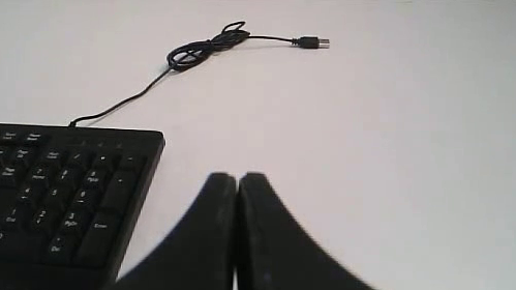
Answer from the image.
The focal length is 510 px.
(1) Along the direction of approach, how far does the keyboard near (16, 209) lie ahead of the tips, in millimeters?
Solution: Ignoring sideways offset, the keyboard near (16, 209) is ahead of the fingertips along the approach axis by 180 millimeters.
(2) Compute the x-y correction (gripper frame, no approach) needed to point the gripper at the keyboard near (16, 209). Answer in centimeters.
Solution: The alignment correction needed for the keyboard near (16, 209) in the tool frame is 13.5 centimeters to the left and 10.9 centimeters down.
